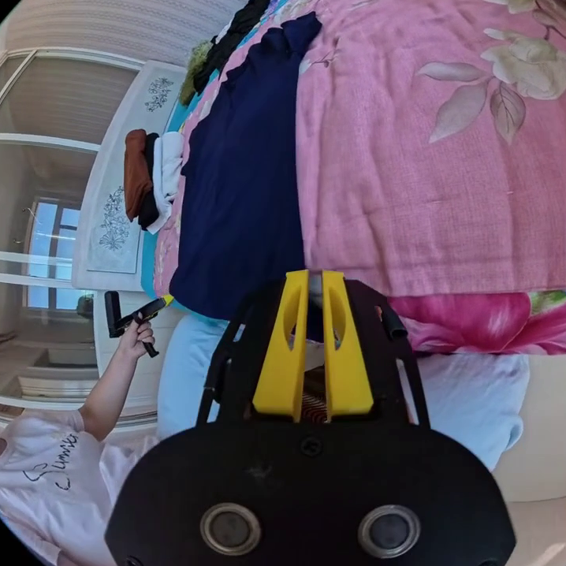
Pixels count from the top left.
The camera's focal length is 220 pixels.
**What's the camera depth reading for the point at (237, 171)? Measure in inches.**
12.3 inches.

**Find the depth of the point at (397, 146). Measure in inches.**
4.7 inches.

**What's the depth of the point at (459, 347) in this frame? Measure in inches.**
5.3 inches.

